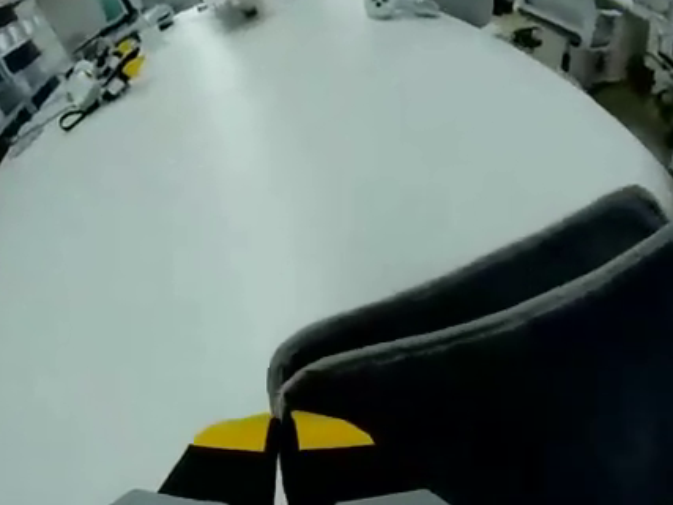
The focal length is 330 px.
distance the point at 177,379 to the point at 118,179 (cm): 27.1
closer one (the point at 412,306, the point at 446,63): point at 412,306
camera depth of the point at 118,179 (cm): 32.6
